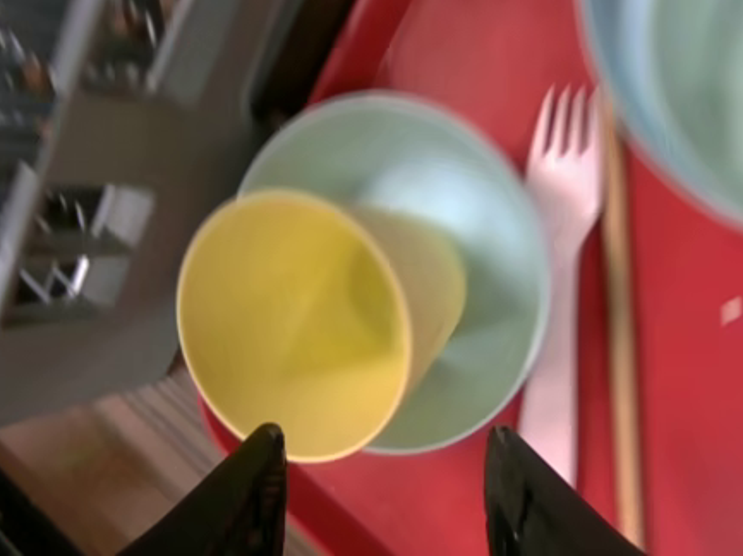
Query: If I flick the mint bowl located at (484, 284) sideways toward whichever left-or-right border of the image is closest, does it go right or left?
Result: right
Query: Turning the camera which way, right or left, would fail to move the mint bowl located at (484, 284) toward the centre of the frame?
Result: left
